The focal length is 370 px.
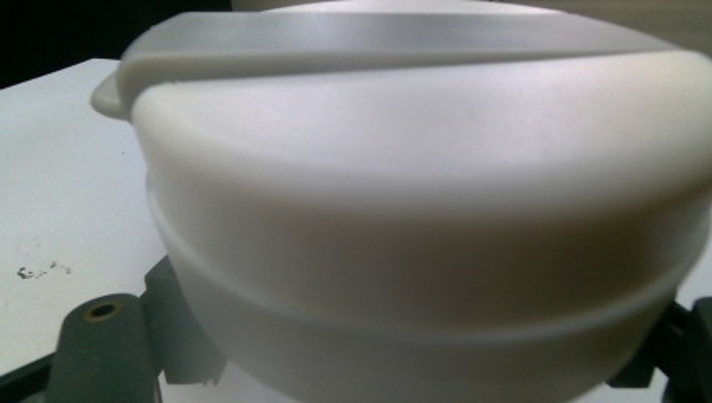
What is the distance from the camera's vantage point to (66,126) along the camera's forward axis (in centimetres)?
35.3

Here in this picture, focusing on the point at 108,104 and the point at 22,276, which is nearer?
the point at 22,276

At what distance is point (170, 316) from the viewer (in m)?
0.070

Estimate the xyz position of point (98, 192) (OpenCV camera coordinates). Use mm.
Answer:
(-182, -6, 256)

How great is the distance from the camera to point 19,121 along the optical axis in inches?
14.52

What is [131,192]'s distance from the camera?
25.4cm

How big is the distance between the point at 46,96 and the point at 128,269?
37.4cm

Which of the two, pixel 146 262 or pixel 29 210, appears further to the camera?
pixel 29 210

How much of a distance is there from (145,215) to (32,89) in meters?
0.376

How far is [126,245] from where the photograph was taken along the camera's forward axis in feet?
0.689

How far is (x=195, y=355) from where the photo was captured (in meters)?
0.075

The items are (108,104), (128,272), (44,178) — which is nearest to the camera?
(128,272)

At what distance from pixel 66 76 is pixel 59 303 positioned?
1.495 ft

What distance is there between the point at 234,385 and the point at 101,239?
0.142 meters

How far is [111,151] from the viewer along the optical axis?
1.000ft

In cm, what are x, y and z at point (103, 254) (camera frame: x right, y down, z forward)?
(-14.3, 3.0, 20.5)

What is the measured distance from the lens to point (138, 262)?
0.199 meters
